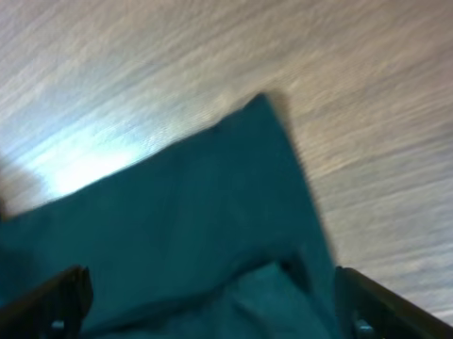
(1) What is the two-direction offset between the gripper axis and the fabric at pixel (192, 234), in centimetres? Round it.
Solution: left by 2, then down by 10
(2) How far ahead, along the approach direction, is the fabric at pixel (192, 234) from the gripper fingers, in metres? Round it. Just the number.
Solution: 0.16
